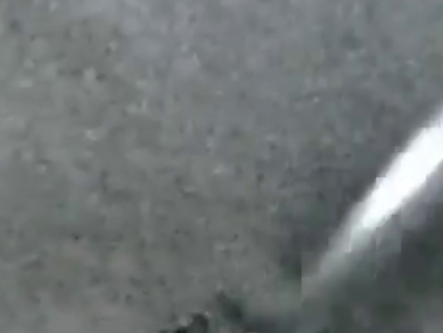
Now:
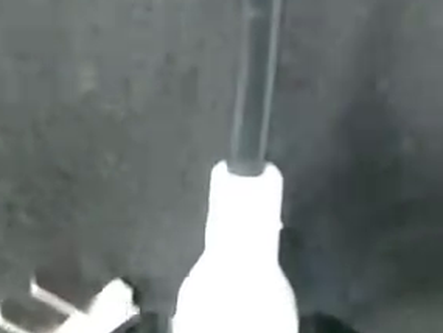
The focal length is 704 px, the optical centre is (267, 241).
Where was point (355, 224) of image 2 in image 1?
out of view
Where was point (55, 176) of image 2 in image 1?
[165, 249]
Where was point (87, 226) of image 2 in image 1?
[189, 295]
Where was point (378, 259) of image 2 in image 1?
out of view
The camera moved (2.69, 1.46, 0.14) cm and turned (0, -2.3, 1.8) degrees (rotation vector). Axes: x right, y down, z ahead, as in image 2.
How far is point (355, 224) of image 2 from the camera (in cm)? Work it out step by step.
Same point in image 1: out of view, so can't triangulate
Depth ≈ 13.7 cm
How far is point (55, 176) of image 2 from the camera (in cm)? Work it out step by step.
Same point in image 1: (165, 249)
Lens distortion: small
With the camera's turn undone = (165, 249) rotated by (0, 2.3, -1.8) degrees = (194, 252)
Shift in x = 194 - 55 = 139 px
Pixels from centre = 194 - 267 = -73 px
Depth = (focal length × move right - pixels from centre × move ahead) / shift = (704 × 2.69 - (-73) × 0.14) / 139 = (1893.76 - (-10.22)) / 139 = 1903.98 / 139 = 13.7 cm
